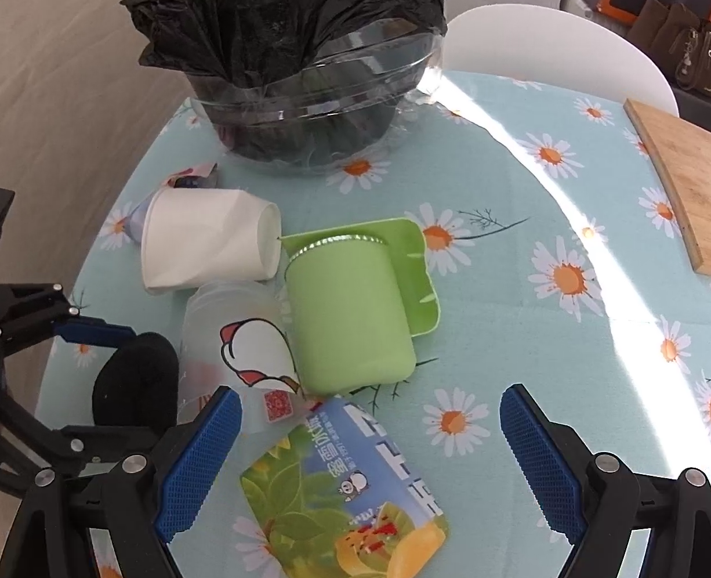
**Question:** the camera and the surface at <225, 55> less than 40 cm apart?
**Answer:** Yes.

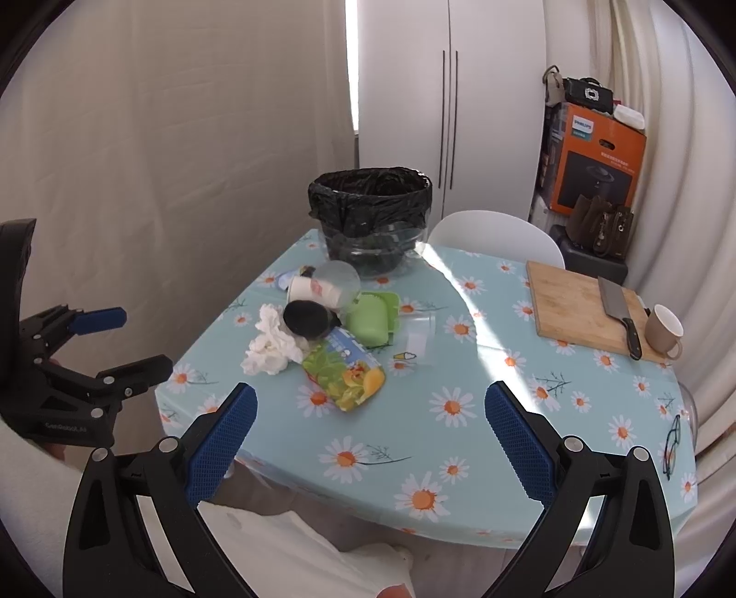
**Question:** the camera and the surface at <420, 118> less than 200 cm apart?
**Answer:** Yes.

